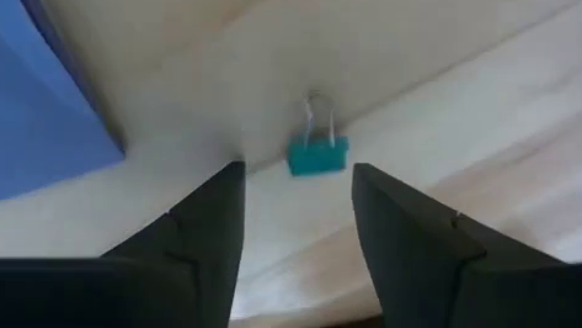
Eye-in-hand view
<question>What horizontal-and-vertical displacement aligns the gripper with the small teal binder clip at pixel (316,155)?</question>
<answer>0.004 m to the right and 0.006 m up</answer>
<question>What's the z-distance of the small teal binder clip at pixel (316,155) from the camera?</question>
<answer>0.108 m</answer>
